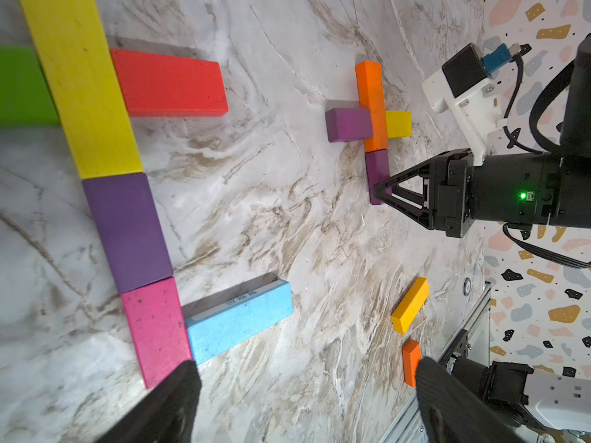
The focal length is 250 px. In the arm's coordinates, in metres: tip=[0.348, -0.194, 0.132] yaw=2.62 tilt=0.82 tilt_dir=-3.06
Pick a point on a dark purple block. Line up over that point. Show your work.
Dark purple block: pixel (118, 196)
Spot straight below the gripper: (201, 297)
Error right in the image ≈ -0.048 m
Error up in the image ≈ 0.066 m
Image right, in the arm's axes = (cos(yaw), sin(yaw)) = (cos(2.62), sin(2.62)) = (-0.867, 0.498)
Image up, in the arm's axes = (-sin(yaw), cos(yaw)) = (-0.498, -0.867)
Move = error right × image right + error up × image up = -0.048 × (-0.867, 0.498) + 0.066 × (-0.498, -0.867) = (0.009, -0.081) m
Target = tip + move = (0.348, -0.194) + (0.009, -0.081) = (0.357, -0.275) m
Length of the move = √(0.009² + (-0.081)²) = 0.081 m
Lined up to begin with (within 0.02 m)? 0.081 ≥ 0.02, so no
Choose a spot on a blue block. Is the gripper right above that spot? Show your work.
Blue block: pixel (222, 326)
Spot straight below the gripper: (201, 297)
Error right in the image ≈ 0.010 m
Error up in the image ≈ -0.019 m
Image right, in the arm's axes = (cos(yaw), sin(yaw)) = (cos(2.62), sin(2.62)) = (-0.867, 0.498)
Image up, in the arm's axes = (-sin(yaw), cos(yaw)) = (-0.498, -0.867)
Move = error right × image right + error up × image up = 0.010 × (-0.867, 0.498) + (-0.019) × (-0.498, -0.867) = (0.001, 0.021) m
Target = tip + move = (0.348, -0.194) + (0.001, 0.021) = (0.349, -0.173) m
Length of the move = √(0.001² + 0.021²) = 0.021 m
Lined up (within 0.02 m)? 0.021 ≥ 0.02, so no
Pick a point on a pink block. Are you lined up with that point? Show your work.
Pink block: pixel (153, 308)
Spot straight below the gripper: (201, 297)
Error right in the image ≈ -0.033 m
Error up in the image ≈ 0.004 m
Image right, in the arm's axes = (cos(yaw), sin(yaw)) = (cos(2.62), sin(2.62)) = (-0.867, 0.498)
Image up, in the arm's axes = (-sin(yaw), cos(yaw)) = (-0.498, -0.867)
Move = error right × image right + error up × image up = -0.033 × (-0.867, 0.498) + 0.004 × (-0.498, -0.867) = (0.027, -0.020) m
Target = tip + move = (0.348, -0.194) + (0.027, -0.020) = (0.375, -0.214) m
Length of the move = √(0.027² + (-0.020)²) = 0.034 m
Lined up (within 0.02 m)? 0.034 ≥ 0.02, so no
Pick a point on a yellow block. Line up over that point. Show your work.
Yellow block: pixel (64, 22)
Spot straight below the gripper: (201, 297)
Error right in the image ≈ -0.066 m
Error up in the image ≈ 0.143 m
Image right, in the arm's axes = (cos(yaw), sin(yaw)) = (cos(2.62), sin(2.62)) = (-0.867, 0.498)
Image up, in the arm's axes = (-sin(yaw), cos(yaw)) = (-0.498, -0.867)
Move = error right × image right + error up × image up = -0.066 × (-0.867, 0.498) + 0.143 × (-0.498, -0.867) = (-0.014, -0.157) m
Target = tip + move = (0.348, -0.194) + (-0.014, -0.157) = (0.334, -0.351) m
Length of the move = √((-0.014)² + (-0.157)²) = 0.158 m
Lined up to begin with (within 0.02 m)? 0.158 ≥ 0.02, so no
